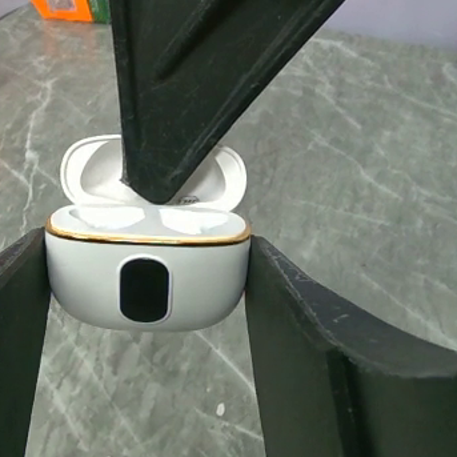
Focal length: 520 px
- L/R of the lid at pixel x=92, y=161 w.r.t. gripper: Left.
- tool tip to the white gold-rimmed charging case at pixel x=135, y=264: 2.3 cm.
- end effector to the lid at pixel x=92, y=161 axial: 2.1 cm.
